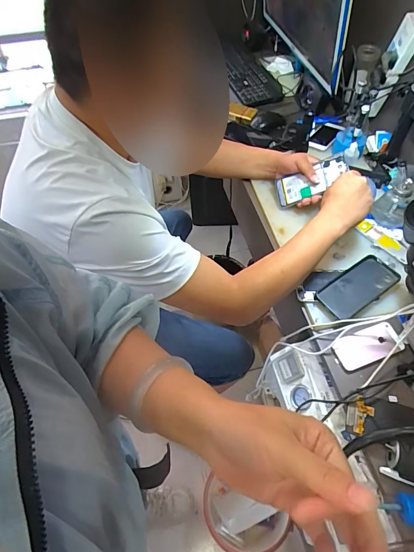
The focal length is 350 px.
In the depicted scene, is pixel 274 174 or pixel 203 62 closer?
pixel 203 62

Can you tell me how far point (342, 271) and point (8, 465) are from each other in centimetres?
66.1

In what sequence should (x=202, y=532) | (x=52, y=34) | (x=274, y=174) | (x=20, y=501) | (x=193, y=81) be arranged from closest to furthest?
(x=20, y=501), (x=52, y=34), (x=193, y=81), (x=274, y=174), (x=202, y=532)

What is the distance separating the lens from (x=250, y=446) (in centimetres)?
22.0

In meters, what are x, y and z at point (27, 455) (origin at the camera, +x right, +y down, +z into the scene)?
(-0.088, 0.089, 0.174)

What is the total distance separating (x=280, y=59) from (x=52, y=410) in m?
1.303

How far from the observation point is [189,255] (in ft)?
1.908

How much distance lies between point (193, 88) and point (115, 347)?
588 mm

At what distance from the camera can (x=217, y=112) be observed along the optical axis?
717mm

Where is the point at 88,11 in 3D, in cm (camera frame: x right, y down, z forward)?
(-24.7, -55.2, 73.3)

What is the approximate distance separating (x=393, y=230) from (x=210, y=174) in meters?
0.455

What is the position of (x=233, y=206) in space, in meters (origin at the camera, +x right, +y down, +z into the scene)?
(0.080, -0.211, 1.067)

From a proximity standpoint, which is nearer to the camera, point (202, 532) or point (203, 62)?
point (203, 62)

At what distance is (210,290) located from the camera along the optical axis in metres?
0.611

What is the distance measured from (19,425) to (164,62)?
27.61 inches

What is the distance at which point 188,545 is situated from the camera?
110.3 cm

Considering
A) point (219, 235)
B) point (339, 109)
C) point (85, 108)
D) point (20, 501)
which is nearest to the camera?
point (20, 501)

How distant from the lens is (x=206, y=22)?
541 mm

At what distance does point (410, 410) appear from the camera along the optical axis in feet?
1.900

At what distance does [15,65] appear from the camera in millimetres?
1585

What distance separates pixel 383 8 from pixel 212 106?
465 mm

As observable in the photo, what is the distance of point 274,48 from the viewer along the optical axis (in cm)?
120.5
